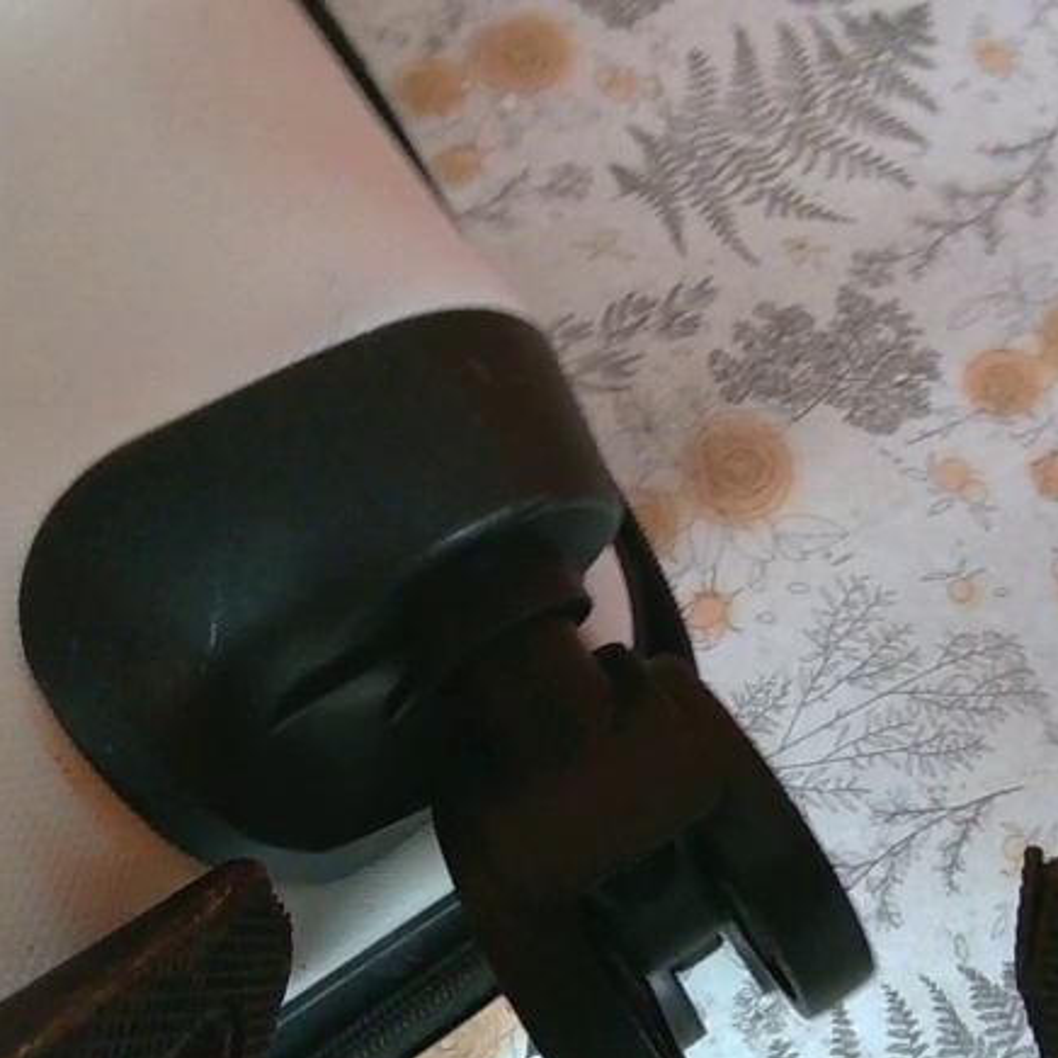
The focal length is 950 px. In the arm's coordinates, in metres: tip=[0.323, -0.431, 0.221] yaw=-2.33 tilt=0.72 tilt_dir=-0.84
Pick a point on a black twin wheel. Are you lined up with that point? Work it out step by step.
Black twin wheel: pixel (661, 899)
Spot straight below the gripper: (640, 891)
Error right in the image ≈ 0.004 m
Error up in the image ≈ -0.001 m
Image right, in the arm's axes = (cos(yaw), sin(yaw)) = (cos(-2.33), sin(-2.33)) = (-0.688, -0.725)
Image up, in the arm's axes = (-sin(yaw), cos(yaw)) = (0.725, -0.688)
Move = error right × image right + error up × image up = 0.004 × (-0.688, -0.725) + (-0.001) × (0.725, -0.688) = (-0.003, -0.002) m
Goal = tip + move = (0.323, -0.431) + (-0.003, -0.002) = (0.320, -0.433) m
Distance to move = √((-0.003)² + (-0.002)²) = 0.004 m
Lined up (within 0.02 m)? 0.004 < 0.02, so yes
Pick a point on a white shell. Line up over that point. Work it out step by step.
White shell: pixel (78, 292)
Spot straight below the gripper: (640, 891)
Error right in the image ≈ -0.068 m
Error up in the image ≈ 0.070 m
Image right, in the arm's axes = (cos(yaw), sin(yaw)) = (cos(-2.33), sin(-2.33)) = (-0.688, -0.725)
Image up, in the arm's axes = (-sin(yaw), cos(yaw)) = (0.725, -0.688)
Move = error right × image right + error up × image up = -0.068 × (-0.688, -0.725) + 0.070 × (0.725, -0.688) = (0.098, 0.001) m
Goal = tip + move = (0.323, -0.431) + (0.098, 0.001) = (0.421, -0.430) m
Distance to move = √(0.098² + 0.001²) = 0.098 m
Already lined up (within 0.02 m)? 0.098 ≥ 0.02, so no
